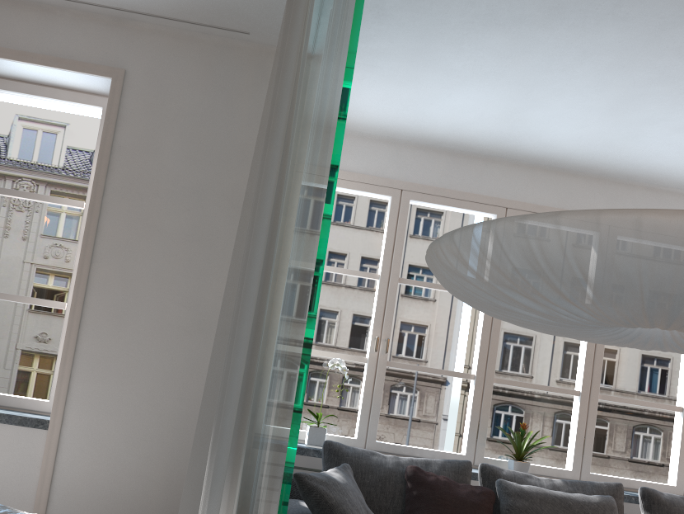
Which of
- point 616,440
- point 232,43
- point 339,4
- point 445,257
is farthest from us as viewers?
point 616,440

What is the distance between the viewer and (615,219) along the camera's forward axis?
5.59 feet

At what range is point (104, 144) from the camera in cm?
355

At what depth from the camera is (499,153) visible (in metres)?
4.74

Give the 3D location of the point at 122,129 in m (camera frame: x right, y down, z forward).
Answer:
(-1.07, -0.62, 3.59)

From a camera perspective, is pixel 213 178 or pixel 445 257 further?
pixel 213 178

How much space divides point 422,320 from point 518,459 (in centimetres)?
5486

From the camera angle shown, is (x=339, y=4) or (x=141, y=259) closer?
(x=339, y=4)

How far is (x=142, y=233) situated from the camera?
3.52m

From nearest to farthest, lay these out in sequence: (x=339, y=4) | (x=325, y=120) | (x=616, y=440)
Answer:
(x=325, y=120) < (x=339, y=4) < (x=616, y=440)

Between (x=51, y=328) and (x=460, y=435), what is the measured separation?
113 ft

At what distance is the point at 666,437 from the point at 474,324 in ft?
49.6

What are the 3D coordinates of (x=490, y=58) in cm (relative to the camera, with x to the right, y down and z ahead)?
(69, -92, 355)

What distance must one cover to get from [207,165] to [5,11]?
1229mm

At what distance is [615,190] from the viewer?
4.88m

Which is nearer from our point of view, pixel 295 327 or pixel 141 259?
pixel 295 327

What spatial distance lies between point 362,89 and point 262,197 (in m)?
2.41

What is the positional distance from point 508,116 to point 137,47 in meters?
2.01

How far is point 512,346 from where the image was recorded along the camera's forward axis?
5389 centimetres

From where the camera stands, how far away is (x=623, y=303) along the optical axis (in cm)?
189

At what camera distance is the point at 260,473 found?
1341mm

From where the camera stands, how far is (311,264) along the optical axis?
74 cm

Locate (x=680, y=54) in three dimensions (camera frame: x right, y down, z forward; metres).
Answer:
(1.45, -0.86, 3.28)
